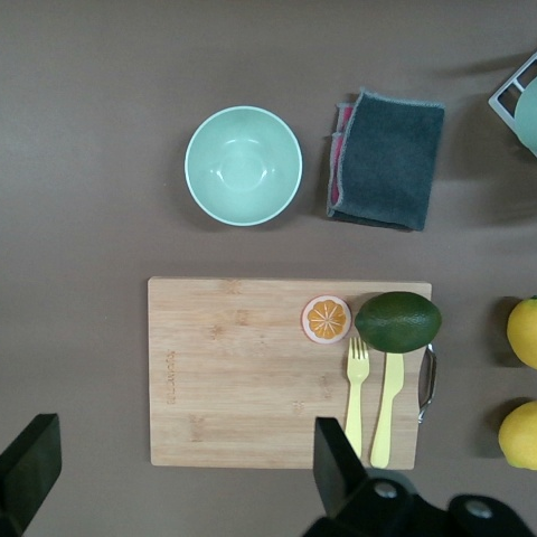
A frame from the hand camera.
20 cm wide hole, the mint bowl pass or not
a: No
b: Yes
b
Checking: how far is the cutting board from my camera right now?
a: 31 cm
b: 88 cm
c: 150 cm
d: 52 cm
d
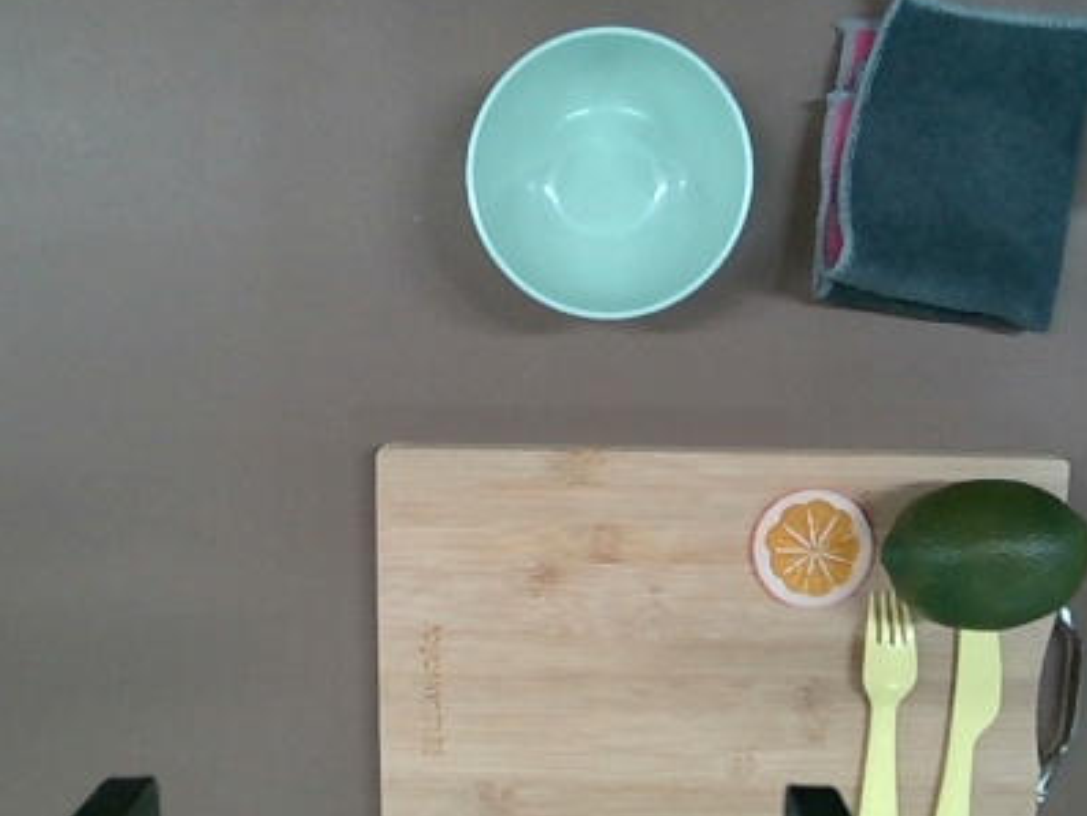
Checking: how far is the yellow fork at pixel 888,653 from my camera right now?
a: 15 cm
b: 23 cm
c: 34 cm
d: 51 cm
d
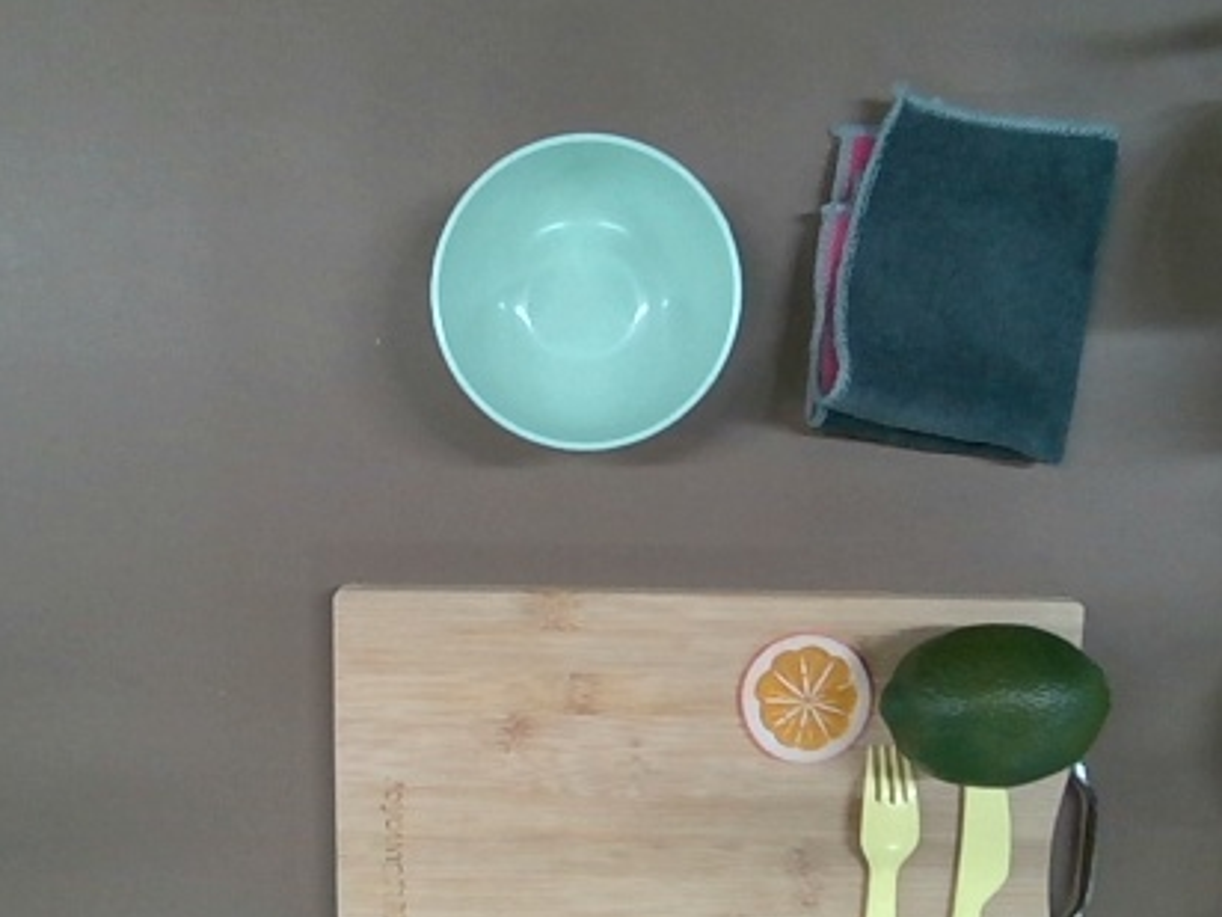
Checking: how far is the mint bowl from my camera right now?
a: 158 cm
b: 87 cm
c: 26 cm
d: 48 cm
d
